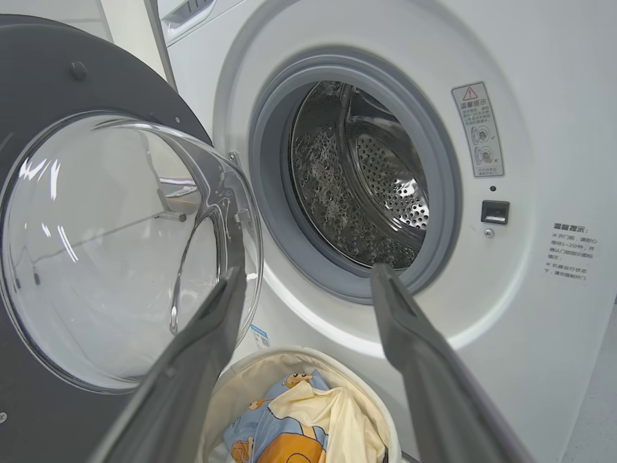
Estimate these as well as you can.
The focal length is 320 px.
Q1. Measure the cream basket near 245,379 to the white washing machine near 573,128, straight line.
A1. Roughly 54.5 cm.

Q2. Depth order question: does the white washing machine near 573,128 come after the cream basket near 245,379 going away from the camera?
A2. No.

Q3. Which one's further back, the spot at 528,388 or the spot at 98,85?
A3. The spot at 528,388.

Q4. Tell me the distance between the camera and the spot at 137,283.
A4. Roughly 31.0 cm.

Q5. Does the spot at 15,63 appear closer to the camera than the spot at 346,54 in this picture?
A5. Yes.

Q6. what depth is the spot at 500,129 at
A6. Roughly 26.1 cm.

Q7. From this vantage point, how far off is the spot at 481,197?
A7. Roughly 29.7 cm.

